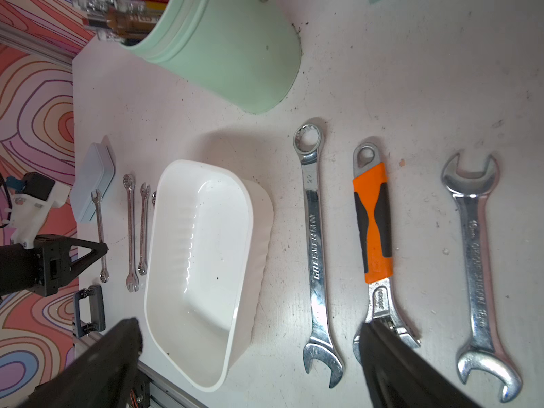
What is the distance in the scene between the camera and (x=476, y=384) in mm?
193

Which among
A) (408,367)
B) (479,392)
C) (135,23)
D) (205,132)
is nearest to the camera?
(408,367)

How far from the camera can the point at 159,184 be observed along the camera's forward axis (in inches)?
12.23

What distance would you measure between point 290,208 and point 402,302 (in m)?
0.137

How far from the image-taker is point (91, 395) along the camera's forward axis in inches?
2.54

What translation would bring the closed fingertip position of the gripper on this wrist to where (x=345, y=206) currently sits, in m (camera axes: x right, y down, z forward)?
(0.081, -0.048, 0.148)

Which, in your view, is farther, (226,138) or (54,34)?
(54,34)

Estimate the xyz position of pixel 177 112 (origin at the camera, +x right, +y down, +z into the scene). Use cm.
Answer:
(-16.4, -14.7, 38.1)

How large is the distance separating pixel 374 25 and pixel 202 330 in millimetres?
407

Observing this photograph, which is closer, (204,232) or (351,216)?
(351,216)

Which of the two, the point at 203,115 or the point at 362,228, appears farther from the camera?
the point at 203,115

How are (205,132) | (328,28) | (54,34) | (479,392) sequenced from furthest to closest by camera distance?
1. (54,34)
2. (205,132)
3. (328,28)
4. (479,392)

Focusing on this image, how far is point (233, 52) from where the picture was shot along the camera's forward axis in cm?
19.1

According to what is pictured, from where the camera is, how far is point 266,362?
0.293 metres

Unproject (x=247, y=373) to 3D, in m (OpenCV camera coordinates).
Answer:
(-0.035, 0.215, 0.309)

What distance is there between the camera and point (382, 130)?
0.225m

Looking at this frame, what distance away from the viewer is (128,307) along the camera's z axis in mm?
467

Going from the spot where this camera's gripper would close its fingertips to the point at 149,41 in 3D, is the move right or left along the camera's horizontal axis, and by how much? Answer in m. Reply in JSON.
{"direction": "left", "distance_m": 0.082}

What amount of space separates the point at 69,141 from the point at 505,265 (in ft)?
3.016

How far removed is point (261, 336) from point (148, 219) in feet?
0.967

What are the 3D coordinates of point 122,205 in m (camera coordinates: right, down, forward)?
(-0.329, 0.003, 0.478)

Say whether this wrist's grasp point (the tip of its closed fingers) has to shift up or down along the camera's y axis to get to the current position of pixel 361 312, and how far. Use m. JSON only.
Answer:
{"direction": "down", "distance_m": 0.051}

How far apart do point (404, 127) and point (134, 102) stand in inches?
19.15

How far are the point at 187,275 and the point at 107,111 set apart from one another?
16.99 inches

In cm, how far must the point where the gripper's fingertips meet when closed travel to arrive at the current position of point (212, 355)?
25.5

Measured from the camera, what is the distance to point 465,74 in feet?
0.643

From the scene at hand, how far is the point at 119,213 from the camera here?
48.7 centimetres
